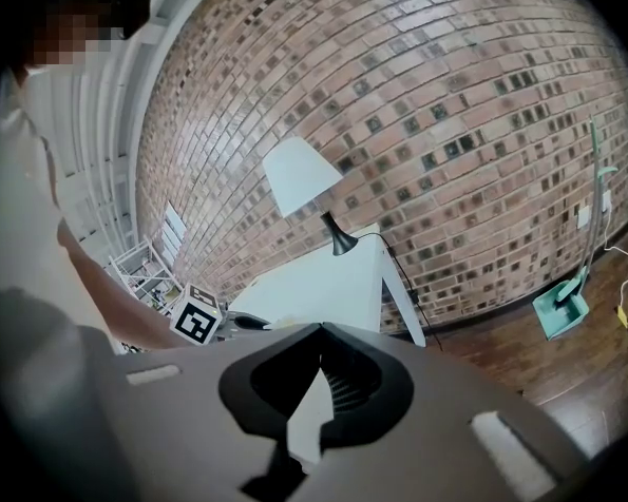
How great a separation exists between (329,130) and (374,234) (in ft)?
1.229

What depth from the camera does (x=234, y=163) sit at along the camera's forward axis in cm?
63.8

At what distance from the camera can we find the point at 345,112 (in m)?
0.397

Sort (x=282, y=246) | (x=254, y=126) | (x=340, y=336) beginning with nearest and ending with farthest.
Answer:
(x=340, y=336) → (x=254, y=126) → (x=282, y=246)

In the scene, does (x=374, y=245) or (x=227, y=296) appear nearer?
(x=374, y=245)

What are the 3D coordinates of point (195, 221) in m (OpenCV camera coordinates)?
(-0.852, -0.203, 0.995)

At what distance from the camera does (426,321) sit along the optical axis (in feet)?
2.292

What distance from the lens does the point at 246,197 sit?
715mm

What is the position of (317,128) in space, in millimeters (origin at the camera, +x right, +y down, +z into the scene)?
(7, -412, 453)

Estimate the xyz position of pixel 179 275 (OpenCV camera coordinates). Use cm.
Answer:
(-183.1, 34.9, 181.9)

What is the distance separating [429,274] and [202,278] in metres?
1.891

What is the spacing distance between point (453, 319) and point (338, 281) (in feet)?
2.502

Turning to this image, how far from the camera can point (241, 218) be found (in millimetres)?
800

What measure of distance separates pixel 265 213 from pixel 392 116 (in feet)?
2.061

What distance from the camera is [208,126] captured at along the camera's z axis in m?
0.576

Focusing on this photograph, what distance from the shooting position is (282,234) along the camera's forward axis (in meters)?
0.750

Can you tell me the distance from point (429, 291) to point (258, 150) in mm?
957

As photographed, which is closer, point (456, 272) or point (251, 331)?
point (251, 331)

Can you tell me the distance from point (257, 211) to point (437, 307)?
39.27 inches

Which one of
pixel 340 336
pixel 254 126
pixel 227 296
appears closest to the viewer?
pixel 340 336

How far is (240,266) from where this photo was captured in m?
1.038

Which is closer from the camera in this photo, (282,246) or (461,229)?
(461,229)

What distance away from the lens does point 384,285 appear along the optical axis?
673 mm
